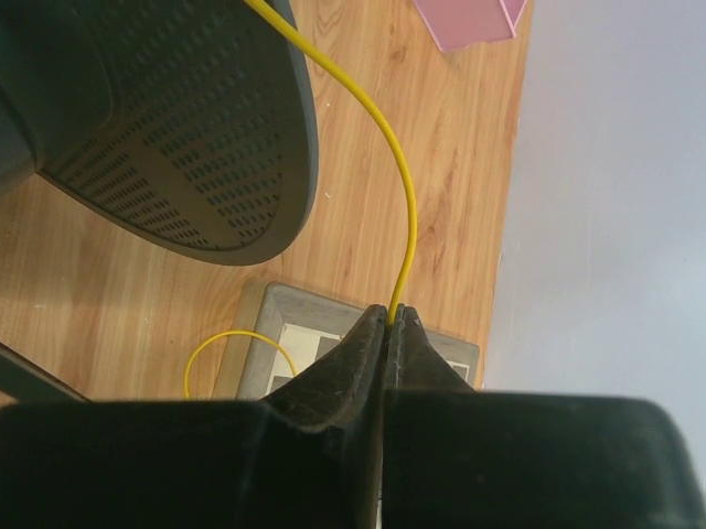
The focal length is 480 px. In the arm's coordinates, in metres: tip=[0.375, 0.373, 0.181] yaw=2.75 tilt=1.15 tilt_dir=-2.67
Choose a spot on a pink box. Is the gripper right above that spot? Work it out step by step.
Pink box: at (464, 22)
Spot straight below the gripper: (131, 279)
Offset right in the image ~ 0.263 m
Offset up in the image ~ 0.195 m
Image right, in the arm's axes = (cos(yaw), sin(yaw)) = (cos(2.75), sin(2.75)) = (-0.924, 0.382)
Image up, in the arm's axes = (-sin(yaw), cos(yaw)) = (-0.382, -0.924)
Move = offset right * image right + offset up * image up = 0.263 * (-0.924, 0.382) + 0.195 * (-0.382, -0.924) = (-0.318, -0.080) m
Target = tip + move = (0.375, 0.373) + (-0.318, -0.080) = (0.057, 0.293) m
Length of the move = sqrt((-0.318)**2 + (-0.080)**2) = 0.328 m
Lined up (within 0.02 m)? 0.328 >= 0.02, so no
